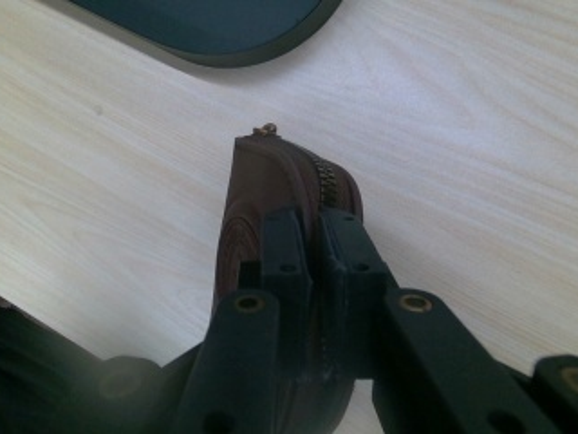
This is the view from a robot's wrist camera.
What distance is the surface at 537,342 from the camera at in cm? Digits only. -> 22.3
How far is the surface at 371,111 from me, looking through this camera in cm? Digits only. -> 22.0
Report the depth value at the surface at 158,279. Use cm. Digits only. -> 24.9
depth of the surface at 203,293
Use cm. Digits only. -> 24.7
Is it the surface at 383,371 or the surface at 289,109 that's farther from the camera? -> surface at 289,109
What distance is the surface at 524,210 from the camera at in cm? Digits only. -> 21.6
